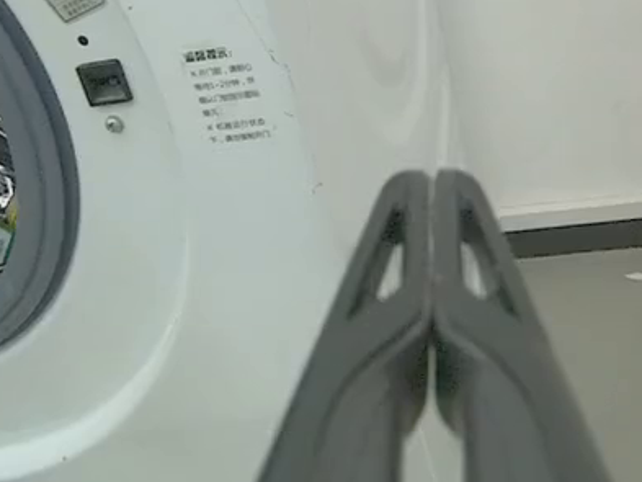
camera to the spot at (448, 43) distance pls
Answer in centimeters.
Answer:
Around 85.2 cm.
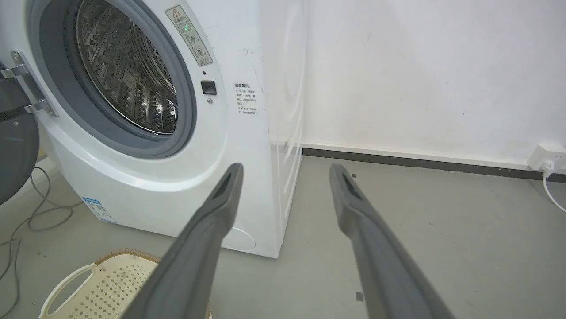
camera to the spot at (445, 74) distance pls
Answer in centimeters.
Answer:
Around 68.9 cm.
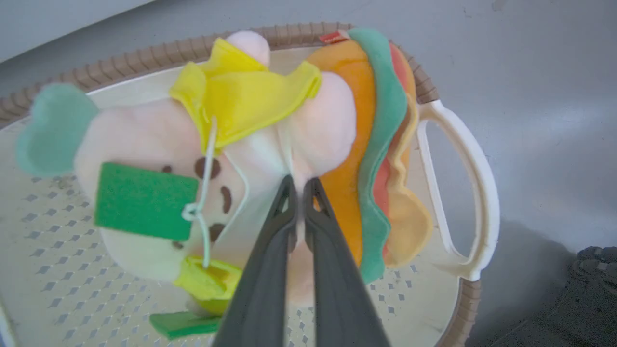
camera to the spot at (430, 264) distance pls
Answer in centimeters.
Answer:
Around 16.7 cm.
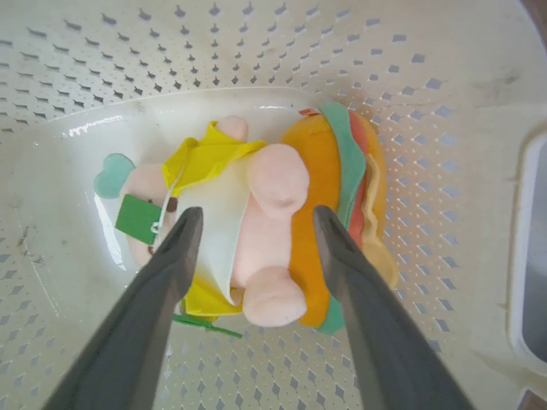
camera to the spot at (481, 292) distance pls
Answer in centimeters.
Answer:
Around 12.5 cm.
